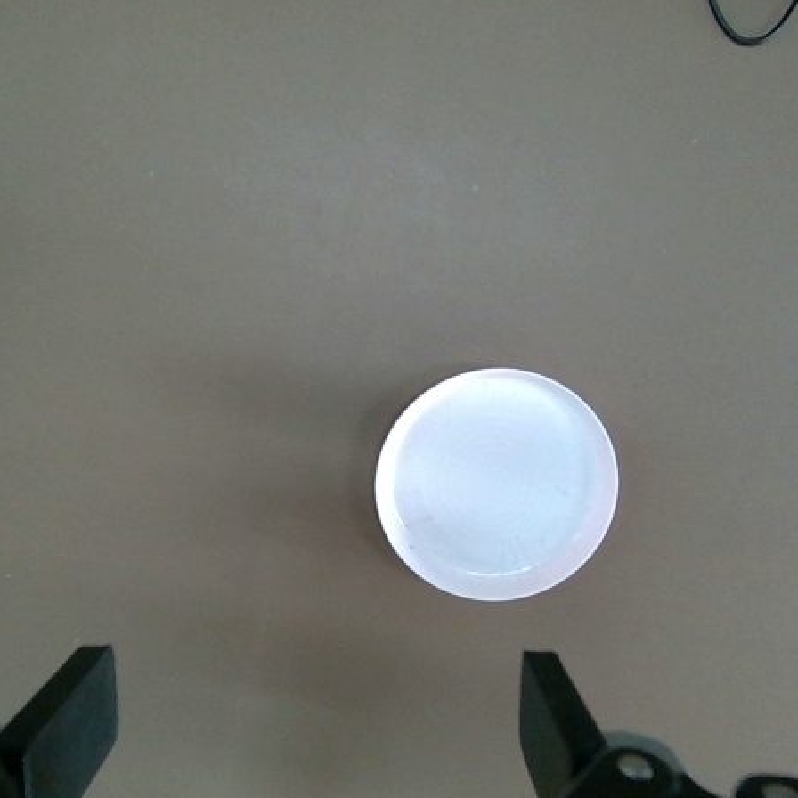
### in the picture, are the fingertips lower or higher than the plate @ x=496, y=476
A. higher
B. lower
B

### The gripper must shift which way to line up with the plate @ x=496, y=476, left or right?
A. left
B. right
B

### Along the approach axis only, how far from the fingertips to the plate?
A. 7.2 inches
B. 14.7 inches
B

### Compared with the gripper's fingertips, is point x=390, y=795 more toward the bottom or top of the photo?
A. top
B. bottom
B

